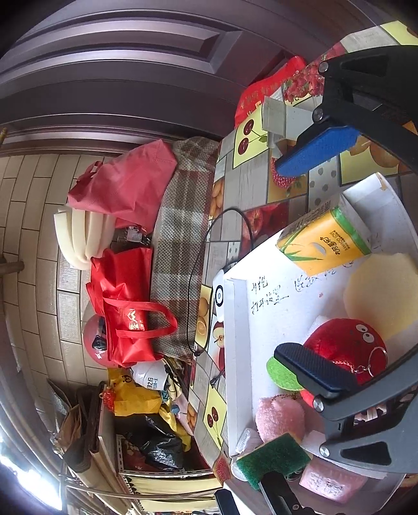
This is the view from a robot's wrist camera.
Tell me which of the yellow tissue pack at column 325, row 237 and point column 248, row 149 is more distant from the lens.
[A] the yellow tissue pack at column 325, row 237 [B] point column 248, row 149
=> B
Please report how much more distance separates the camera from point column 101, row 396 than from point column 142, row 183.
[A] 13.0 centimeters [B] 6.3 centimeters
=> A
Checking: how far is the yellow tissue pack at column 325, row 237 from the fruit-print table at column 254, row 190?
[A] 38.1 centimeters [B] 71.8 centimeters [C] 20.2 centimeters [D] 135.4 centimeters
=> C
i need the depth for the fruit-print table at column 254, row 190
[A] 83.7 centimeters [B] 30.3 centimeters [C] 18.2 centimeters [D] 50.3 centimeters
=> B
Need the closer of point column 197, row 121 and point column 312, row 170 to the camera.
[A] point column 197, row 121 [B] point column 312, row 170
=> B
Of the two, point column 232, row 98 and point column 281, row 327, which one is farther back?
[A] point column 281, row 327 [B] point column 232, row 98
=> B
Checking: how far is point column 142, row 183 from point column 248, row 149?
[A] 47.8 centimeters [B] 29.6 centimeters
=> B
